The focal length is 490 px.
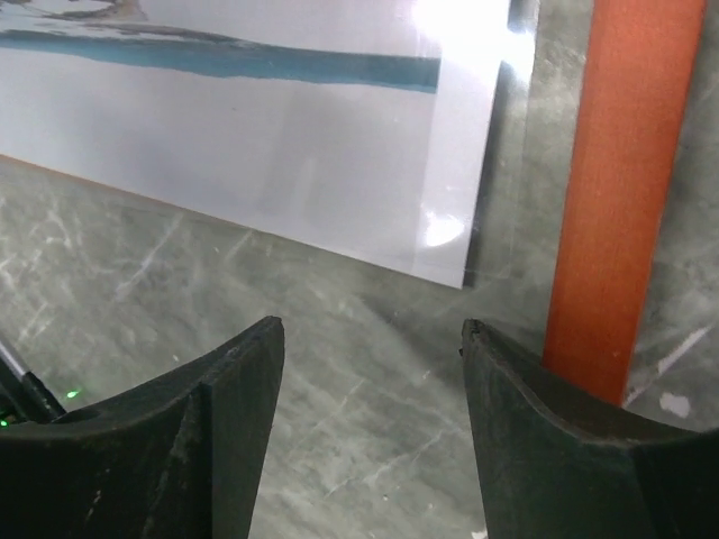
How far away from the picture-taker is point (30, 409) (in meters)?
0.330

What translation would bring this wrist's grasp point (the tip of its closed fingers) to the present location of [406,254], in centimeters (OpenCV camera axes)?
(1.1, -2.3, 0.7)

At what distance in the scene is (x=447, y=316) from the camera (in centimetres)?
15.4

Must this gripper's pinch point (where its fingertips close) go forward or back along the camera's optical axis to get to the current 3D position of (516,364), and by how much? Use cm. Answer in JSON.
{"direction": "back", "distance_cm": 4.8}

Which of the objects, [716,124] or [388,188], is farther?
[388,188]

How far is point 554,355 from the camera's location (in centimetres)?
12.0

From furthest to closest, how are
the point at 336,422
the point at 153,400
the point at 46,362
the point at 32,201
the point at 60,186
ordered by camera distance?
the point at 46,362 > the point at 32,201 > the point at 60,186 > the point at 336,422 > the point at 153,400

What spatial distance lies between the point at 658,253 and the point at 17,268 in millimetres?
343

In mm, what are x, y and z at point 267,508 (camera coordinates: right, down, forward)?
(-42, 111, 230)

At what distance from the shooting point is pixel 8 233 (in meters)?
0.306

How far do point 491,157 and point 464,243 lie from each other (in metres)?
0.026

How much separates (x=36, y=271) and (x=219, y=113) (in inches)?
7.39

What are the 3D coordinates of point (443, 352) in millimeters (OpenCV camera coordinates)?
(28, 27, 159)

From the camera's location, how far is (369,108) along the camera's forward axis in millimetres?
152

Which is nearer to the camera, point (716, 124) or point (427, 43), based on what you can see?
point (716, 124)

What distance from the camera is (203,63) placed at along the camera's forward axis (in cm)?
18.3

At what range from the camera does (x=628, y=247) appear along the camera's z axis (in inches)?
4.12

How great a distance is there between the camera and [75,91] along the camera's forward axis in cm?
23.0

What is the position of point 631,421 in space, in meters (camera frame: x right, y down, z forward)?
(0.041, 0.023, 0.070)

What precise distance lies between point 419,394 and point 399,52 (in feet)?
0.362

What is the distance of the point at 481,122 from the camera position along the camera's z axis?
0.134 metres

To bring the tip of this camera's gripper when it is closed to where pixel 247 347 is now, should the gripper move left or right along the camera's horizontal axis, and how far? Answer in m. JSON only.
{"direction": "left", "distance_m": 0.030}

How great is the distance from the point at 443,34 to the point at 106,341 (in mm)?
237

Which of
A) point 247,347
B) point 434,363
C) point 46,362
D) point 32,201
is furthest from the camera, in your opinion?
point 46,362

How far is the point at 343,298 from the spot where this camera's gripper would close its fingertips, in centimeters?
2.9

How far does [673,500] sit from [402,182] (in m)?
0.120

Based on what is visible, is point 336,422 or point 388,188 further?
point 336,422
